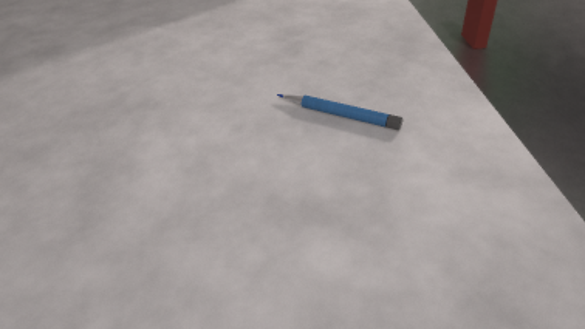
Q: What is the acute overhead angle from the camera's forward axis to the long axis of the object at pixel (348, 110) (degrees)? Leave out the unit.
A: 60
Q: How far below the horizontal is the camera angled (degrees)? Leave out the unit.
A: 43
